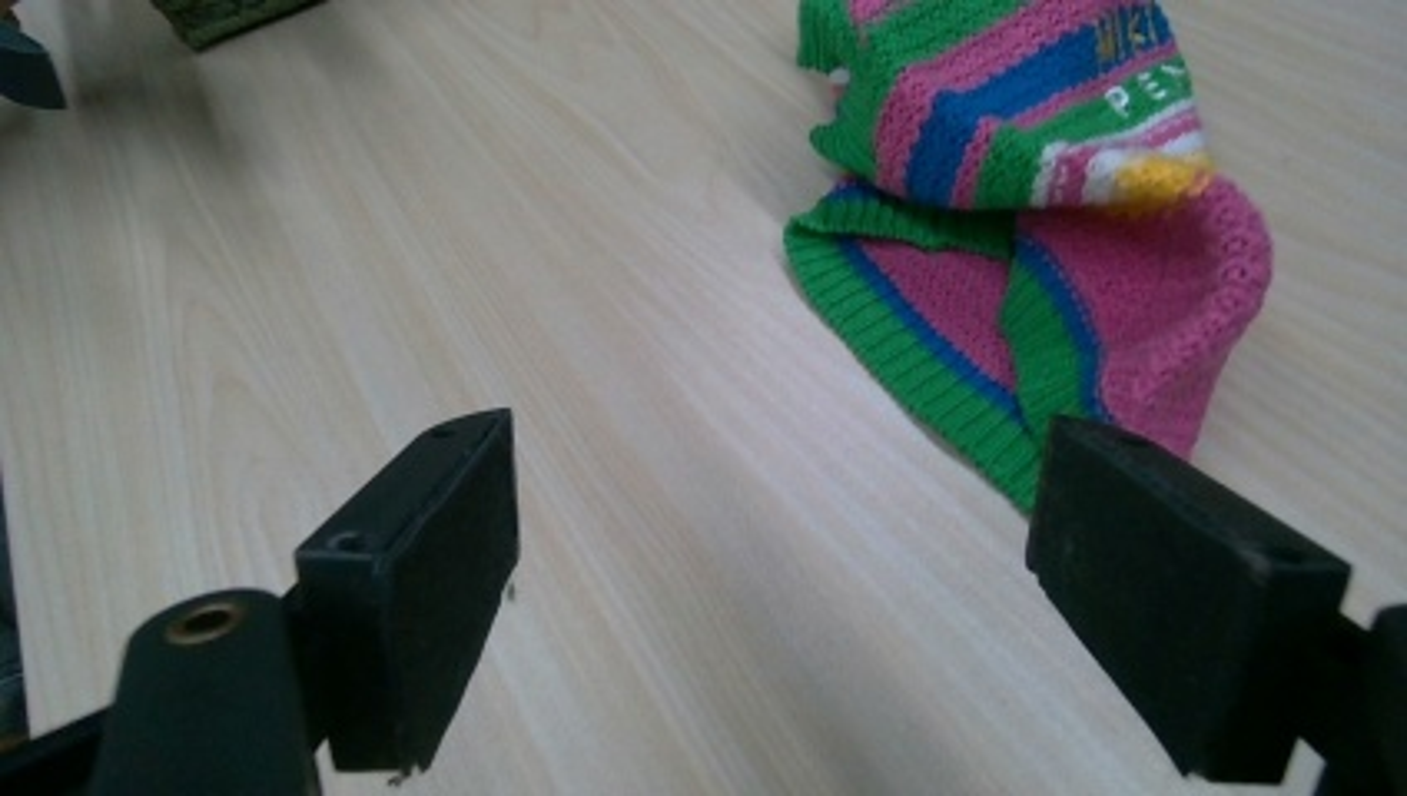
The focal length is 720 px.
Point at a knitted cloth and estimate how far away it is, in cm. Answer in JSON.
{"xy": [1027, 257], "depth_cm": 19.9}
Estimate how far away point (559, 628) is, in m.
0.178
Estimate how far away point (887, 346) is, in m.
0.208
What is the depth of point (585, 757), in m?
0.162
